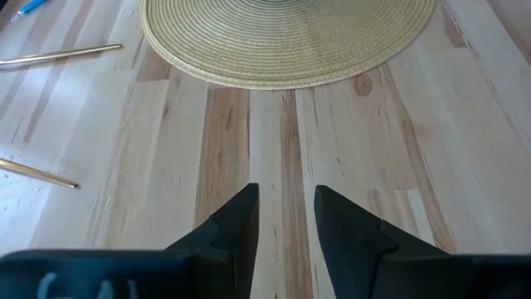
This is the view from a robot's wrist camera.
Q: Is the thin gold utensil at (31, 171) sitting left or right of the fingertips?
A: left
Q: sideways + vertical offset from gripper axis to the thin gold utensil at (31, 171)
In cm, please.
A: 23 centimeters to the left; 5 centimeters down
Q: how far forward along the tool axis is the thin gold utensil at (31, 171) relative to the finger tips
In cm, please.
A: 13 centimeters
